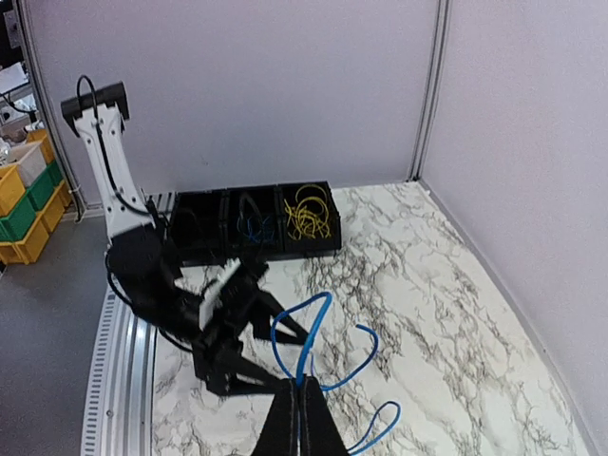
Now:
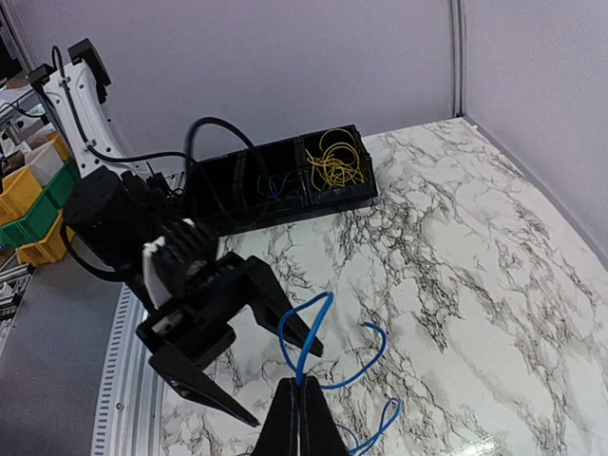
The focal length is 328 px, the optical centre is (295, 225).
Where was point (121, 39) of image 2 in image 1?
[128, 59]
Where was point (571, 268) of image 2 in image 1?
[493, 323]
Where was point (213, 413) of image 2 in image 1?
[200, 421]
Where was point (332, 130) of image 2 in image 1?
[309, 186]
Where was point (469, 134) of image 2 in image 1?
[422, 199]
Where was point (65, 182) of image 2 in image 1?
[45, 185]
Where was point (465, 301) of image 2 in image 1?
[406, 343]
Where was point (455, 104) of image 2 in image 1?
[413, 168]
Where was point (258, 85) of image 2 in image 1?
[246, 129]
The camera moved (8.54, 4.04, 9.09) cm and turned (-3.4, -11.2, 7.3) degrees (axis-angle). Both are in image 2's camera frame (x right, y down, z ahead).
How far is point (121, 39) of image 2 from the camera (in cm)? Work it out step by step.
In image 1: (128, 59)
Lens distortion: too large to triangulate
Depth ≈ 59.9 cm
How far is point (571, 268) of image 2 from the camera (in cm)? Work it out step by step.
In image 1: (493, 323)
Lens distortion: too large to triangulate
Depth ≈ 37.8 cm
